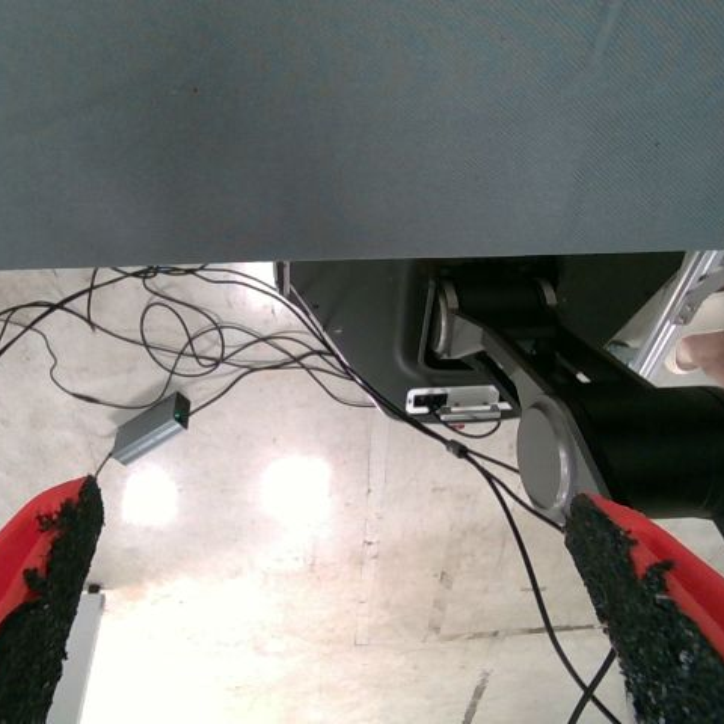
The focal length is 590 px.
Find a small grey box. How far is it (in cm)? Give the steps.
Location: (151, 436)
Edges: (111, 454), (189, 404)
Span in the image = sqrt((189 - 111)^2 + (454 - 404)^2) = 93 px
Real span ≈ 22.5 cm
Distance from the camera = focal length * real span / span in the image = 590 * 22.5 / 93 = 142.7 cm
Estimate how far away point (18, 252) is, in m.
0.216
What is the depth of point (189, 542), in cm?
186.9
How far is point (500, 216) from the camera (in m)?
0.216
